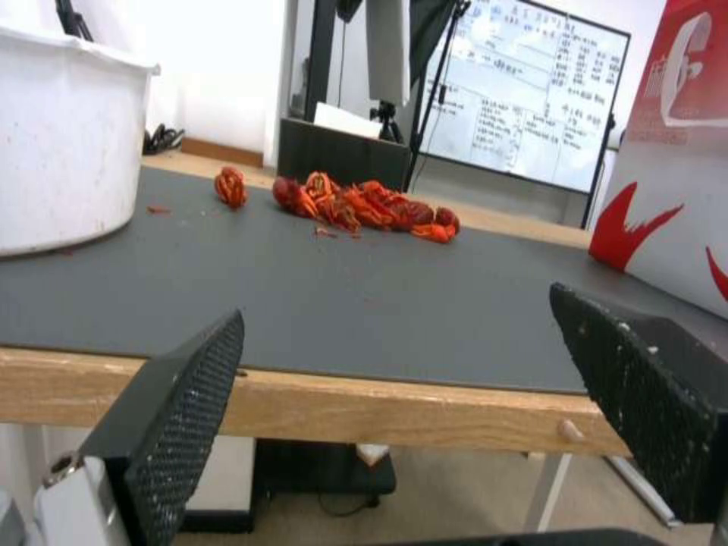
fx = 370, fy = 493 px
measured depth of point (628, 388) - 0.085m
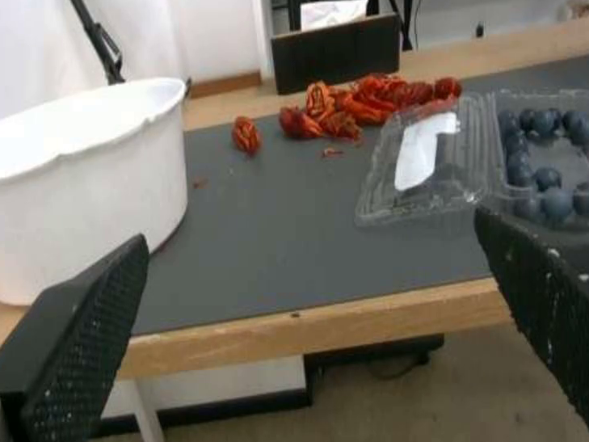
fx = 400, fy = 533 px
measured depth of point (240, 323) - 0.261m
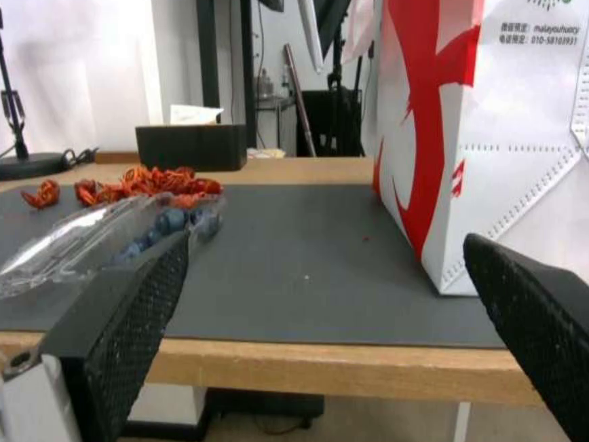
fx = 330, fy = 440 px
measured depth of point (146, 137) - 0.731m
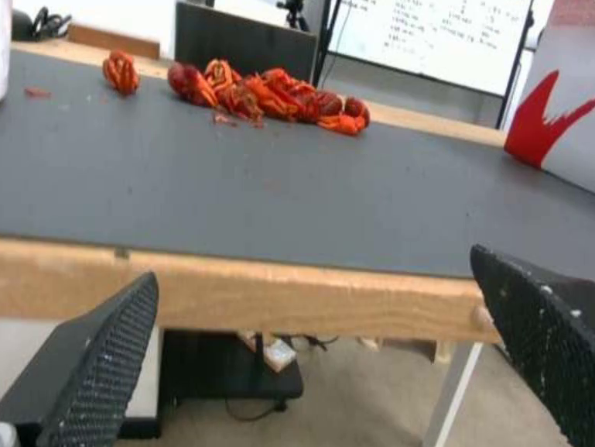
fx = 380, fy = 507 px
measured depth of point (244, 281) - 0.153m
